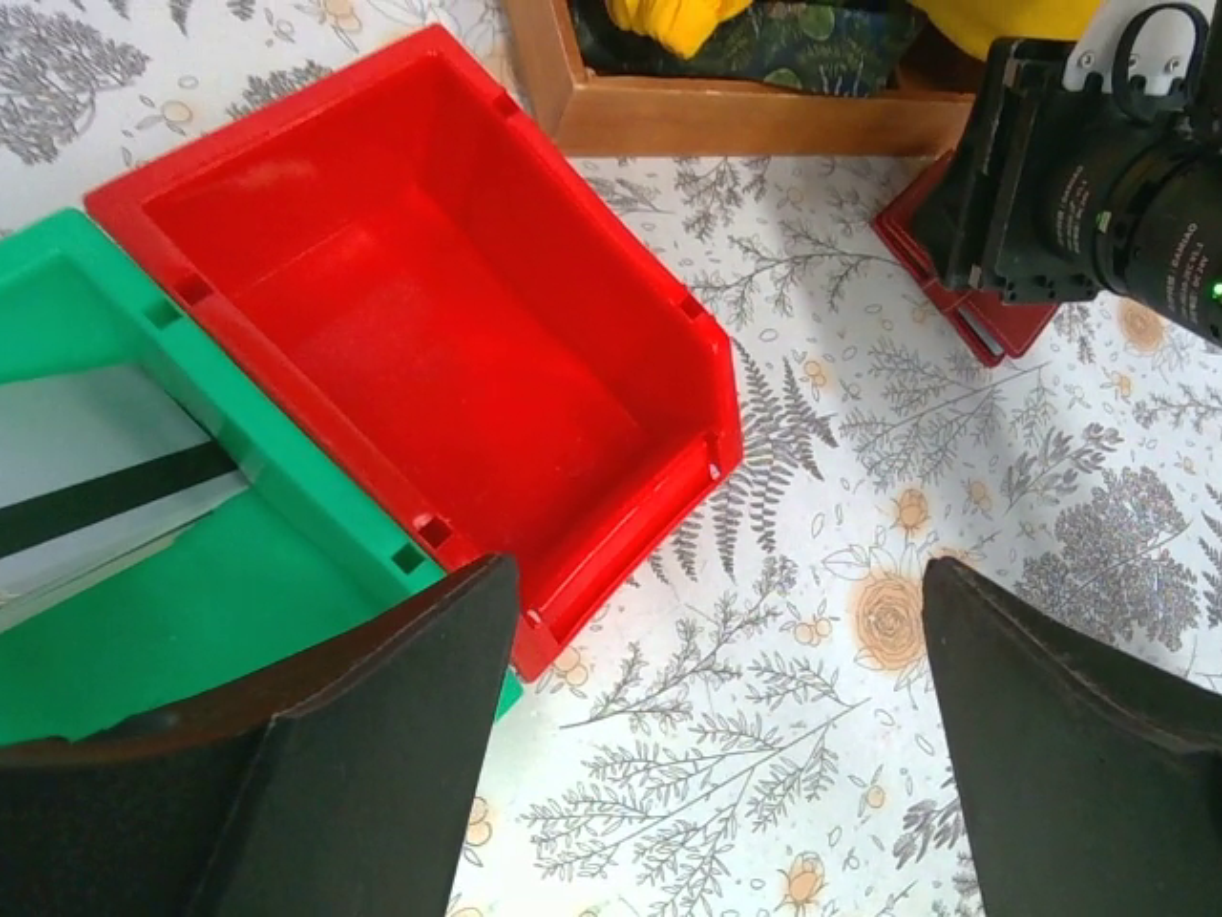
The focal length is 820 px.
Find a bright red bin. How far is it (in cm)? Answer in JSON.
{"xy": [373, 234], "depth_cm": 31.5}
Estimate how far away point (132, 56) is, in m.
0.30
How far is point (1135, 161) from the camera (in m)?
0.28
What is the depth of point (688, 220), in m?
0.39
